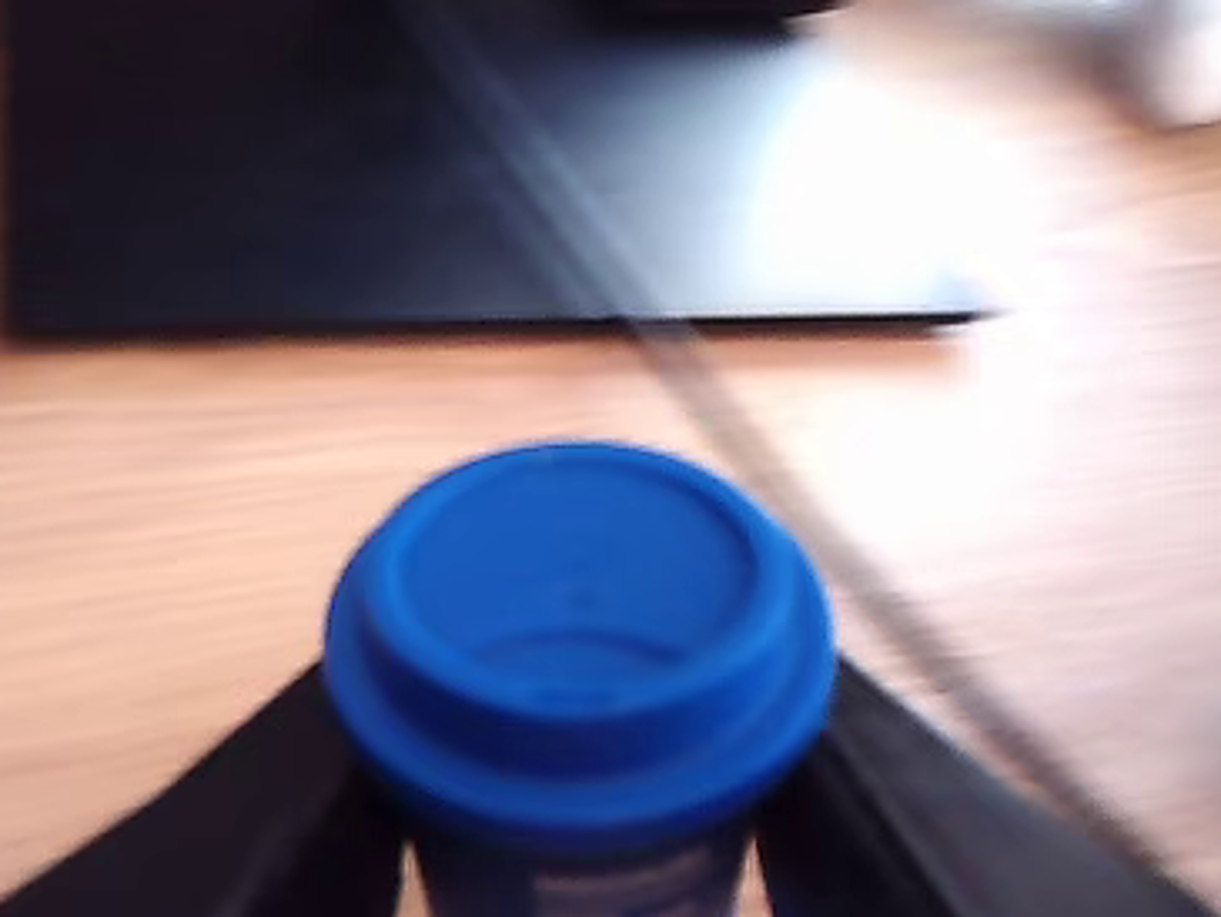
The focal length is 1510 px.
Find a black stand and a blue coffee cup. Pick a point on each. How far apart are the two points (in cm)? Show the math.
Black stand: at (242, 152), depth ≈ 26.3 cm
Blue coffee cup: at (577, 667), depth ≈ 8.9 cm
Difference in the image plane ≈ 6.9 cm
Depth difference = 26.3 − 8.9 = 17.4 cm
Distance = √(difference in the image plane² + depth difference²) = √(6.9² + 17.4²) = 18.7 cm
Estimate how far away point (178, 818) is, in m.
0.094
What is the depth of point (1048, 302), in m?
0.297
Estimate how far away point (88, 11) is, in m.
0.286
